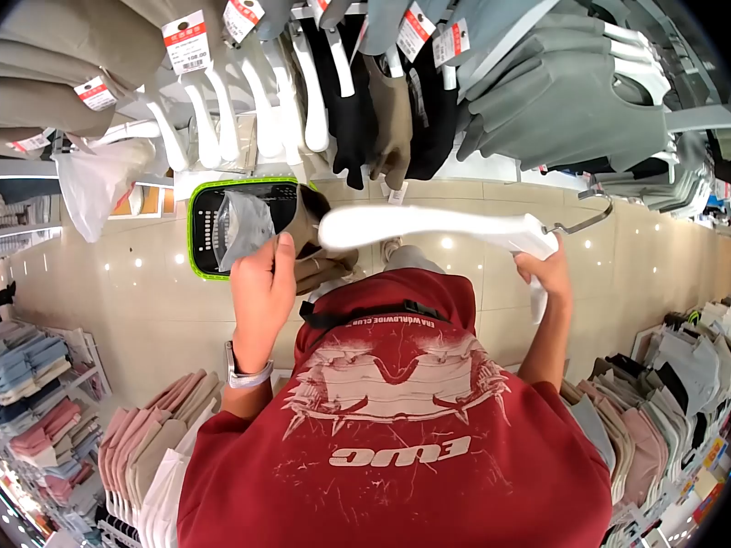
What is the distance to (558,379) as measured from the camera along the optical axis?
34.1cm

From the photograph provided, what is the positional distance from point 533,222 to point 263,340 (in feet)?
1.071

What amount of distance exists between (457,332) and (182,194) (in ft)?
5.078

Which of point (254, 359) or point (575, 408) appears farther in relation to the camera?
point (575, 408)

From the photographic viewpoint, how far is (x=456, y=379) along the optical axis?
266 mm

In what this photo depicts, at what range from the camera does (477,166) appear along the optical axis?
4.009 ft

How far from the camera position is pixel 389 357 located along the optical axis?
296mm

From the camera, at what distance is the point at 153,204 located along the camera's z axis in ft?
3.882

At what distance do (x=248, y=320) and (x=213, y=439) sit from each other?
0.180m

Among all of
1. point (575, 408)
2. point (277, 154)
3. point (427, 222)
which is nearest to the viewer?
point (427, 222)

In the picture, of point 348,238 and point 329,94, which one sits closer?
point 348,238

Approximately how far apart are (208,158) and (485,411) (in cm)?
70.6

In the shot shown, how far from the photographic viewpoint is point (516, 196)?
1446 millimetres

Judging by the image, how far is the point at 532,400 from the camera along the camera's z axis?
0.232 meters

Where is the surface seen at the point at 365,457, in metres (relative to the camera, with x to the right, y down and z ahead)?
(0.002, 0.151, 0.194)

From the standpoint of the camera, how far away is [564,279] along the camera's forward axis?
312mm

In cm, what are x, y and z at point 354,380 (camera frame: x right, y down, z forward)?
(-1.0, 10.9, 27.1)

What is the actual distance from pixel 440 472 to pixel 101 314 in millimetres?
2616

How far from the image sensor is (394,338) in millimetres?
322

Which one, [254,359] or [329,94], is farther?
[329,94]

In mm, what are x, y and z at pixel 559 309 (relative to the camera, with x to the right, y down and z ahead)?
(280, 48, 329)

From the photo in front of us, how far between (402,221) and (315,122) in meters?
0.363

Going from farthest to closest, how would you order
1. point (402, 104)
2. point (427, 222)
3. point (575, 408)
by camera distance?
point (575, 408) → point (402, 104) → point (427, 222)
